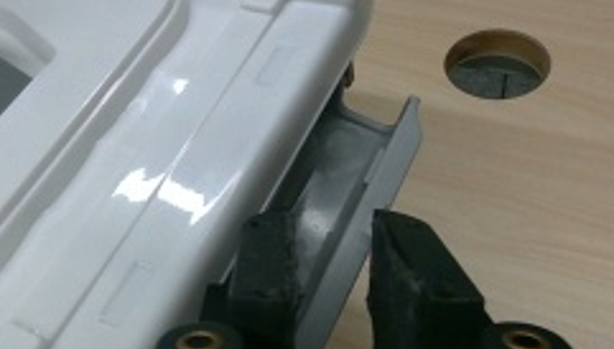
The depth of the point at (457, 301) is 7.3 cm.
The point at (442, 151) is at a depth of 25.8 cm.
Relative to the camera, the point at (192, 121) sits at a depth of 12.2 cm.
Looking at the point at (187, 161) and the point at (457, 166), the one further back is the point at (457, 166).
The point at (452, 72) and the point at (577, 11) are 7.2 cm apart.
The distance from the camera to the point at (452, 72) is 29.3 cm.
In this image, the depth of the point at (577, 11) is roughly 29.8 cm.
